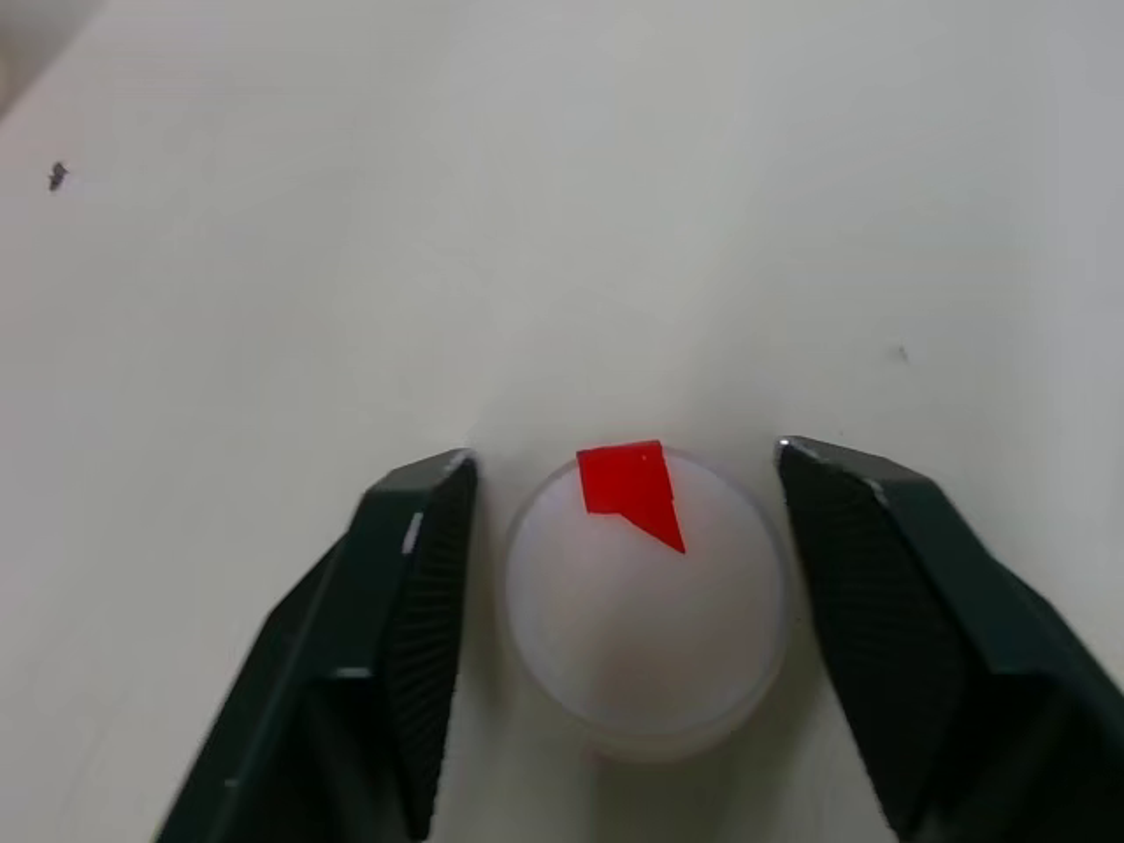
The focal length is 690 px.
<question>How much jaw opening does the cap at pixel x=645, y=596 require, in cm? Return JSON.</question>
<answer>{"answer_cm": 3.9}</answer>
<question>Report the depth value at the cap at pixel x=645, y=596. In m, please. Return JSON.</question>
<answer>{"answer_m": 0.088}</answer>
